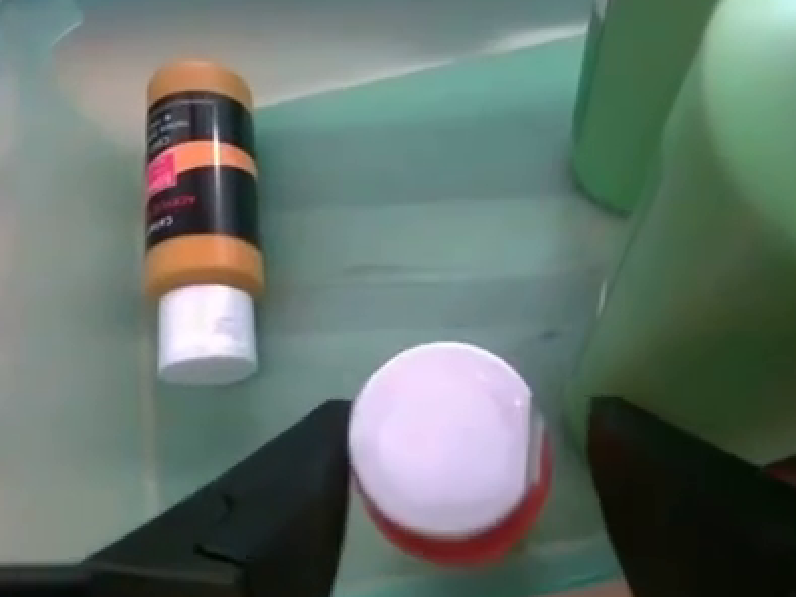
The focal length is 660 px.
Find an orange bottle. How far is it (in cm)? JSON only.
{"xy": [202, 267], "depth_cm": 18.0}
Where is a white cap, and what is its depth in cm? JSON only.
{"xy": [208, 357], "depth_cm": 17.8}
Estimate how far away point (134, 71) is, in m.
0.25
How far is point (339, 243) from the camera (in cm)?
21.8
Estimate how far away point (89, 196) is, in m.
0.23
